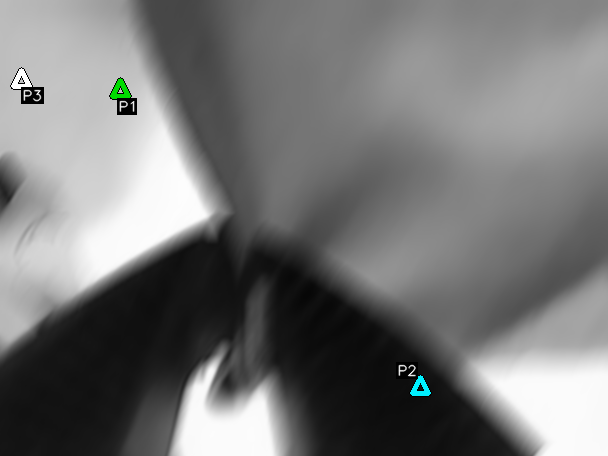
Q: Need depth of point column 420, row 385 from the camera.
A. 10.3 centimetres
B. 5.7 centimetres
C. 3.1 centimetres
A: A
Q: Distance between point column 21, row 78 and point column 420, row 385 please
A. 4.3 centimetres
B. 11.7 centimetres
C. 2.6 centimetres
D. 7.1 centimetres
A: B
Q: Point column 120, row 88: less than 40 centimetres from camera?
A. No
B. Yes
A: B
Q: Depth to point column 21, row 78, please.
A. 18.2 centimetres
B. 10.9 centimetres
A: A
